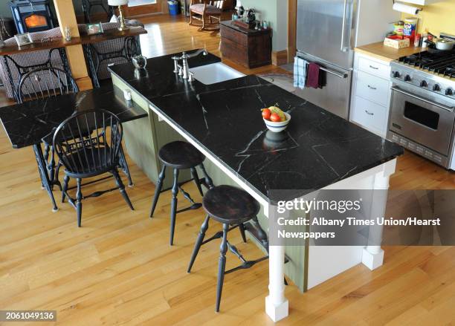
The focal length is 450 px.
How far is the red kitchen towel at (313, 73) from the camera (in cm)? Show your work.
Opposite edges: (314, 62), (312, 87)
Actual size ≈ 28.2 cm
Apparent size = sqrt((314 - 312)^2 + (87 - 62)^2) = 25 px
Distance from the camera = focal length * actual size / apparent size = 450 * 28.2 / 25 = 507.6 cm
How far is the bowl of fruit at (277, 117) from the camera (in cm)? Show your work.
Opposite edges: (261, 117), (290, 117)
Actual size ≈ 17.8 cm
Apparent size = 290 - 261 = 29 px
Distance from the camera = focal length * actual size / apparent size = 450 * 17.8 / 29 = 276.2 cm
